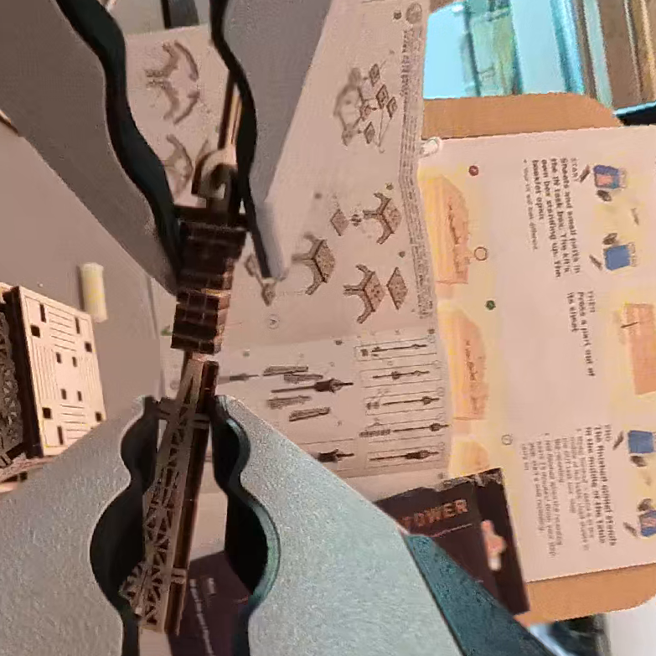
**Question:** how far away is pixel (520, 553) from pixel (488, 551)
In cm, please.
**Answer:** 4.6

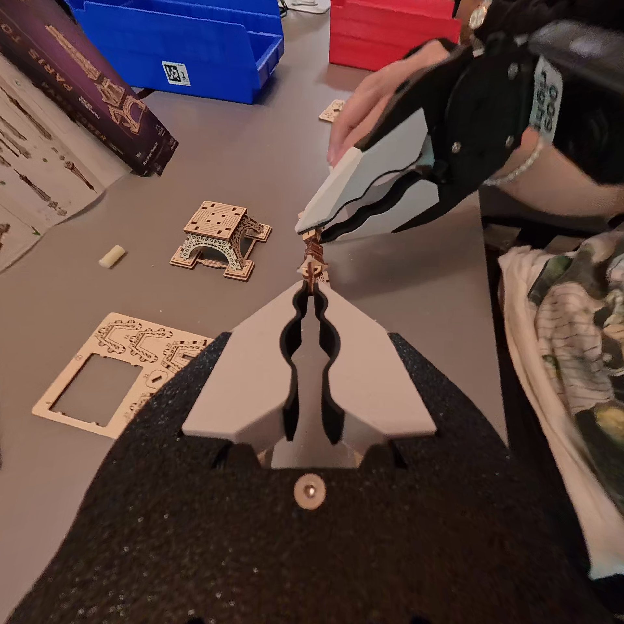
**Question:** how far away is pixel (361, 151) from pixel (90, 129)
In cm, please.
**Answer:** 33.5

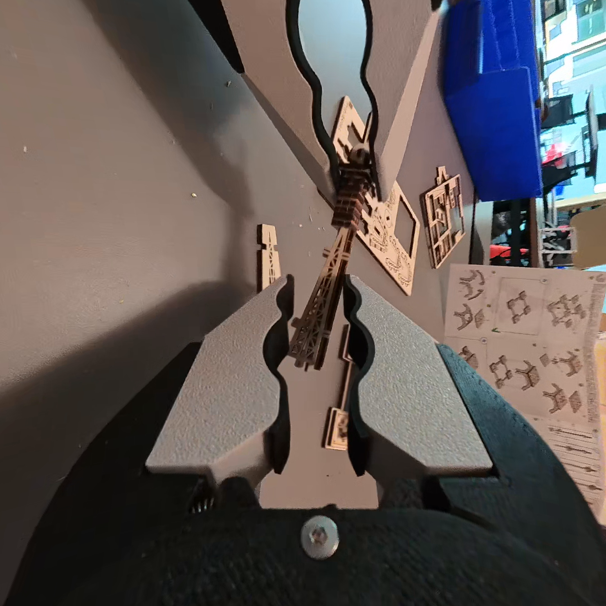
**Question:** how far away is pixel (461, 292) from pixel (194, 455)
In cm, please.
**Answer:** 41.2

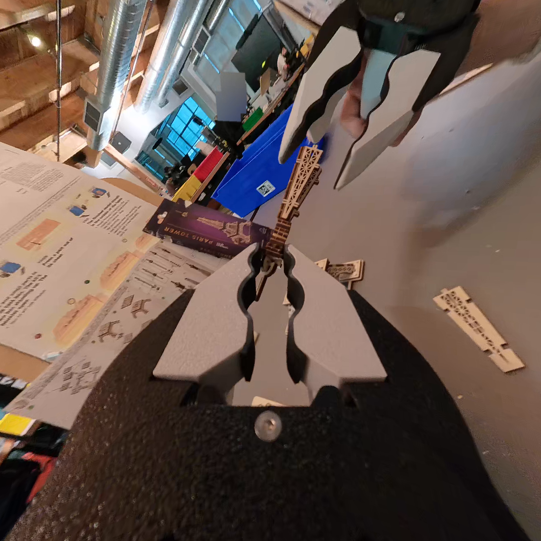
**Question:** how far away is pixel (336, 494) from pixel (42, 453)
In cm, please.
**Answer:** 193.8

